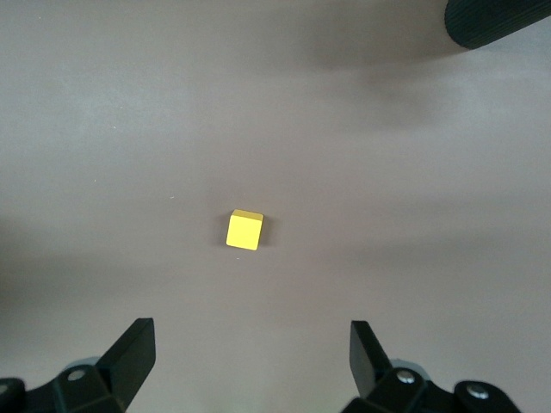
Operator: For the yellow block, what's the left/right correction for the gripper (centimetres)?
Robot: left: 3.6 cm
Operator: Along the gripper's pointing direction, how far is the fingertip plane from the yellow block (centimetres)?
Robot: roughly 36.0 cm
